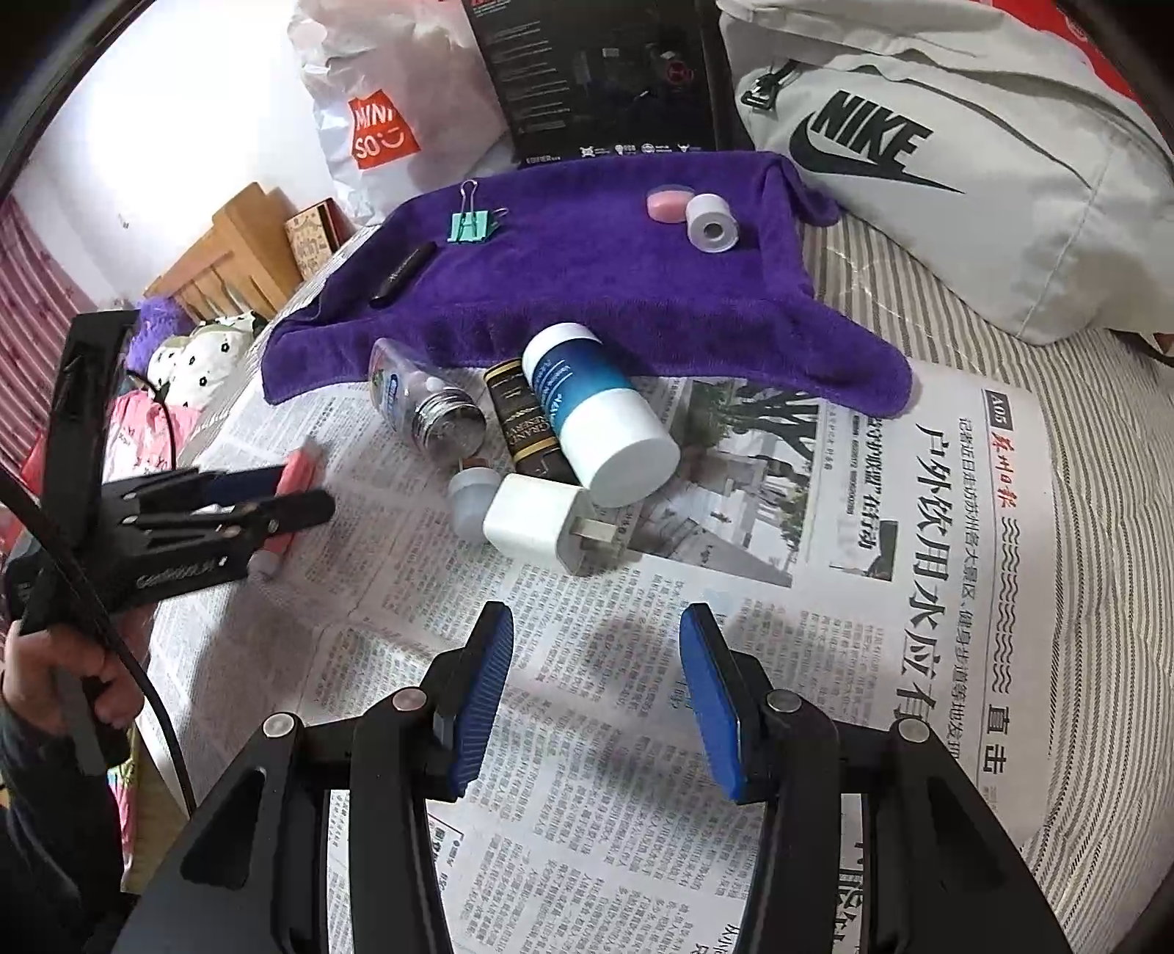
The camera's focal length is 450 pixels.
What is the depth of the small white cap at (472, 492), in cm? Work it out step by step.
Actual span ≈ 2.9 cm
Opposite edges: (460, 539), (479, 466)
Apparent span = √((479 - 460)² + (539 - 466)²) = 75 px
Distance = focal length · actual span / apparent span = 450 · 2.9 / 75 = 17.4 cm
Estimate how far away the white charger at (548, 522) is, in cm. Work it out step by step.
Actual span ≈ 4.3 cm
Opposite edges: (489, 507), (613, 540)
Apparent span = √((613 - 489)² + (540 - 507)²) = 128 px
Distance = focal length · actual span / apparent span = 450 · 4.3 / 128 = 15.1 cm
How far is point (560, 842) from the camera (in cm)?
10.9
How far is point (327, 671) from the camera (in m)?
0.150
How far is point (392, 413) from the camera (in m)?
0.195
